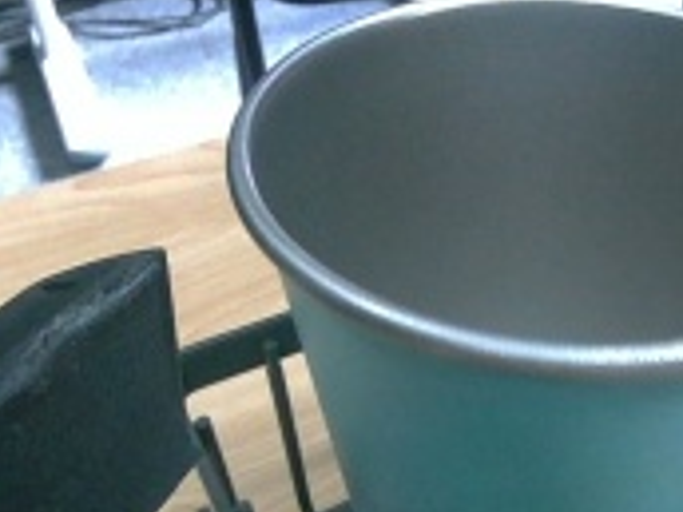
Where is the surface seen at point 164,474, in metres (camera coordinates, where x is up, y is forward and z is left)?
(-0.021, 0.087, 0.016)

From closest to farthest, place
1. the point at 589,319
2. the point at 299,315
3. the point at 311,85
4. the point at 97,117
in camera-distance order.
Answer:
1. the point at 299,315
2. the point at 311,85
3. the point at 589,319
4. the point at 97,117

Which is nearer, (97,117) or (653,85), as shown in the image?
(653,85)

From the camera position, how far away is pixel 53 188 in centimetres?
39.6

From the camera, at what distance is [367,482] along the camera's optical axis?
12.1 cm

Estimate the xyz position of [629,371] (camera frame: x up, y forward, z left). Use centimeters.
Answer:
(-1.1, 7.8, -2.7)

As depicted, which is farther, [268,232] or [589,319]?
[589,319]

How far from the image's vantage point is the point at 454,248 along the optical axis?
0.530 ft

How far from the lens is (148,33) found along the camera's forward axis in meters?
1.86

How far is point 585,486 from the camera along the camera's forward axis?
0.10 m

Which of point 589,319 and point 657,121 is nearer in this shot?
point 657,121

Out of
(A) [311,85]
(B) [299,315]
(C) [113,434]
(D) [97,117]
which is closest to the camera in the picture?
(C) [113,434]

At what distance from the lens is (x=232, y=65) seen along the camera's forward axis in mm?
1744

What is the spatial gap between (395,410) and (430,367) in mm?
14

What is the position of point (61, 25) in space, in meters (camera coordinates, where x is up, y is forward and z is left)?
(0.435, 1.759, 0.513)

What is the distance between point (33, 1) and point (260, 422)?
5.168ft

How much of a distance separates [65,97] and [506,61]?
5.231 feet

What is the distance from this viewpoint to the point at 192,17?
1.90m

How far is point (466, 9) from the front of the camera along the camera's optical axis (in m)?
0.14

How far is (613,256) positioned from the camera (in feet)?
0.52

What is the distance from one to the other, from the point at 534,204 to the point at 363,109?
0.04 m

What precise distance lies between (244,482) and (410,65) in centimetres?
16.4

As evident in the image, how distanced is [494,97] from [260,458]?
16.2cm
